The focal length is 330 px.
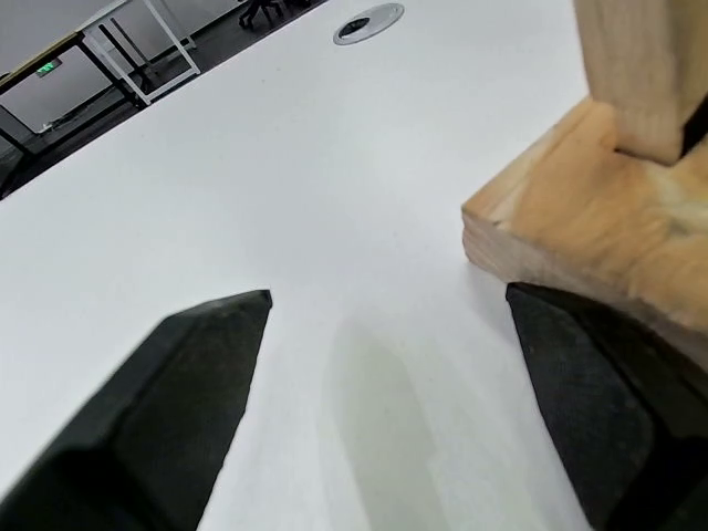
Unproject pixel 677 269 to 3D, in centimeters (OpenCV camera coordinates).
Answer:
(6.2, -0.3, 6.7)

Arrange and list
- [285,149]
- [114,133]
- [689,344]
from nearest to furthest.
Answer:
[689,344]
[285,149]
[114,133]

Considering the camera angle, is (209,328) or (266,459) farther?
(266,459)

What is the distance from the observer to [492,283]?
0.117 metres

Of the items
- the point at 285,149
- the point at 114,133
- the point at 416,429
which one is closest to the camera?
the point at 416,429

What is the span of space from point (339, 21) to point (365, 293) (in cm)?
30.6

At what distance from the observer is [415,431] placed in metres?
0.099

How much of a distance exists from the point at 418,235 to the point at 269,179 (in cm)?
11.0

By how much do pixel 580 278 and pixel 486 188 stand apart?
3.8 cm

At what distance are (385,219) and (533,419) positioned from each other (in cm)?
9.6

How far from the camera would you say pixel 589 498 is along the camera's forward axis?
6.4 centimetres

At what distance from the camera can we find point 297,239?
0.162 meters

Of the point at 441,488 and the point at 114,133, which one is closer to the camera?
the point at 441,488

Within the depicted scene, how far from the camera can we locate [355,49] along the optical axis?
10.63 inches

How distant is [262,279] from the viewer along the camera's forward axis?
15.6 cm

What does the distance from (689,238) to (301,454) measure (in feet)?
0.374

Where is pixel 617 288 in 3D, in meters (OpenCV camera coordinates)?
(0.052, 0.001, 0.070)

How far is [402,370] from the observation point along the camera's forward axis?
4.35 inches

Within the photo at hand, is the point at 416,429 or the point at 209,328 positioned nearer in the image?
the point at 209,328

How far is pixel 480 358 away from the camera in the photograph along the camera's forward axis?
0.341ft

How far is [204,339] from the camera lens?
6.6 centimetres

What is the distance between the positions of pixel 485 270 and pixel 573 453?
0.215ft

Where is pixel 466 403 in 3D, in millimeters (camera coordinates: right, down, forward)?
(29, 35, 99)
